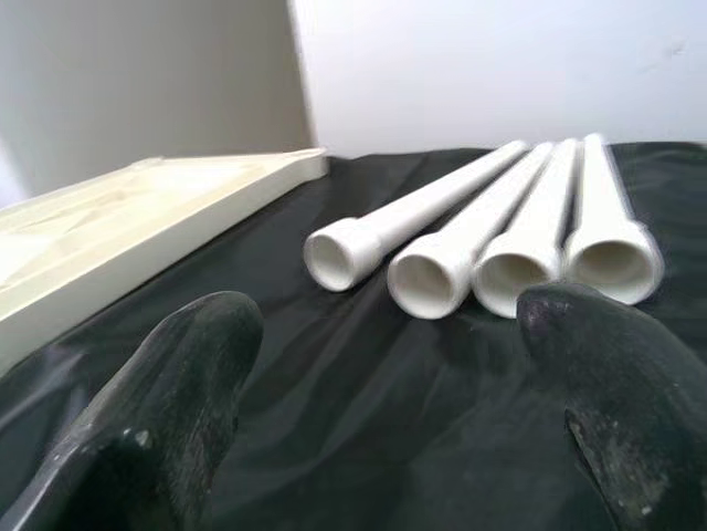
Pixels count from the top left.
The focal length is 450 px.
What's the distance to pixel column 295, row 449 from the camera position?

That's 0.192 m.

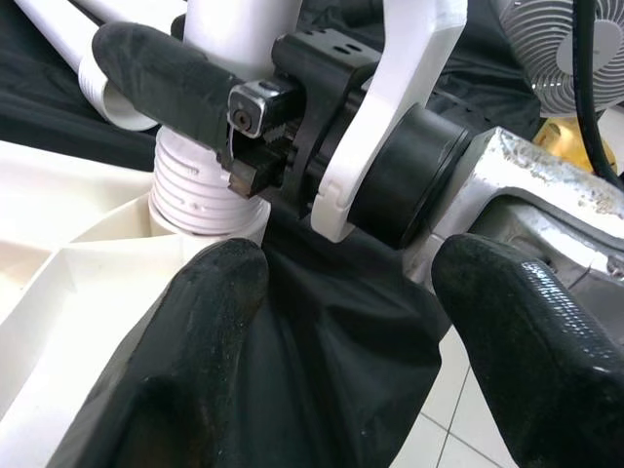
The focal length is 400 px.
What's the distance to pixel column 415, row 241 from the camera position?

That's 0.121 m.

